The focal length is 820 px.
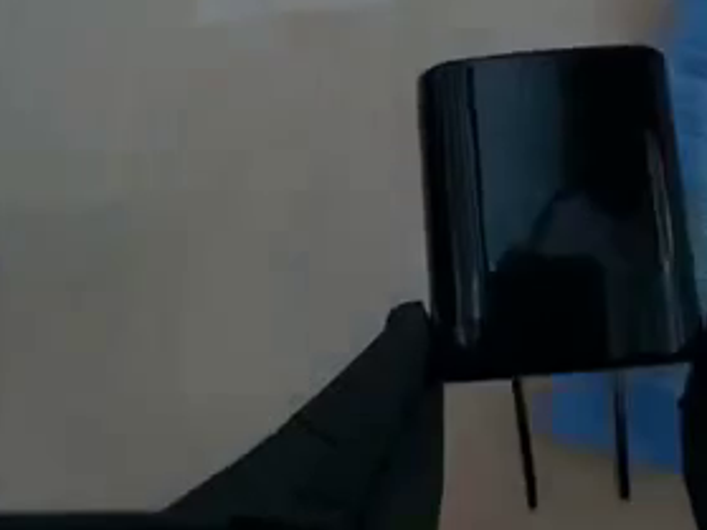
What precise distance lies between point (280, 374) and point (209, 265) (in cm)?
2.5

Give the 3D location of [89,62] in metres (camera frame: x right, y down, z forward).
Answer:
(-0.054, -0.042, 0.177)

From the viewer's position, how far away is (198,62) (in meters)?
0.172

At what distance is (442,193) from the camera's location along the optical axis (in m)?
0.090

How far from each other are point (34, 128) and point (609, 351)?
13.6 cm

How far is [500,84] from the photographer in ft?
0.291

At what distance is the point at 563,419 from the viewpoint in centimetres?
14.4

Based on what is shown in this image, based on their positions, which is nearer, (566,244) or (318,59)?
(566,244)

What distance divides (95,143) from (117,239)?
0.068 ft

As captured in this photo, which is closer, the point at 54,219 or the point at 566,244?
the point at 566,244

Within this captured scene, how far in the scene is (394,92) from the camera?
162 millimetres

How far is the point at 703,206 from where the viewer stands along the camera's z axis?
12.5 cm

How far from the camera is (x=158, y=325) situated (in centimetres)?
16.5

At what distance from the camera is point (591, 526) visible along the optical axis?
0.469 feet

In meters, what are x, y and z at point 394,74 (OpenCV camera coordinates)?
(0.008, -0.038, 0.162)

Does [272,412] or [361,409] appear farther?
[272,412]

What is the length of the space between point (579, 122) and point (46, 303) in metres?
0.120

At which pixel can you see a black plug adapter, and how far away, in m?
(553, 214), 0.086 m
